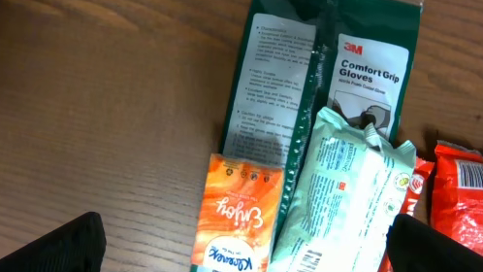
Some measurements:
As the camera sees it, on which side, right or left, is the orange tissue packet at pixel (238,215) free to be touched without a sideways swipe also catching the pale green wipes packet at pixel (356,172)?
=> left
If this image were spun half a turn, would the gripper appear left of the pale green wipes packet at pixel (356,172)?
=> no
